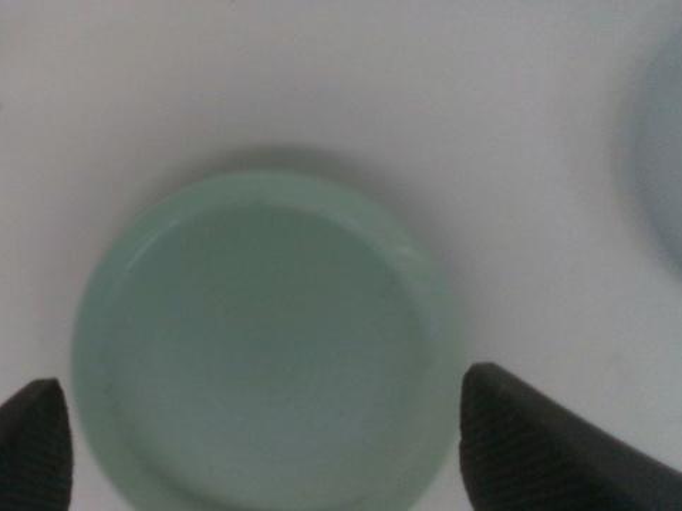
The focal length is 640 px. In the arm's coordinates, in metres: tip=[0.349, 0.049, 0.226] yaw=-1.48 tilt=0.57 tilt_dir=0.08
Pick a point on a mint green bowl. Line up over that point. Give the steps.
Mint green bowl: at (264, 341)
Where the gripper would land: (263, 390)
Offset right in the picture ~ 0.001 m
Offset up in the picture ~ 0.024 m
Picture right, in the arm's axes = (cos(yaw), sin(yaw)) = (cos(-1.48), sin(-1.48)) = (0.091, -0.996)
Picture up, in the arm's axes = (-sin(yaw), cos(yaw)) = (0.996, 0.091)
Move = offset right * picture right + offset up * picture up = 0.001 * (0.091, -0.996) + 0.024 * (0.996, 0.091) = (0.024, 0.001) m
New position = tip + move = (0.349, 0.049) + (0.024, 0.001) = (0.373, 0.050) m
Length of the move = sqrt(0.024**2 + 0.001**2) = 0.024 m
Lined up already (within 0.02 m)? 0.024 >= 0.02, so no
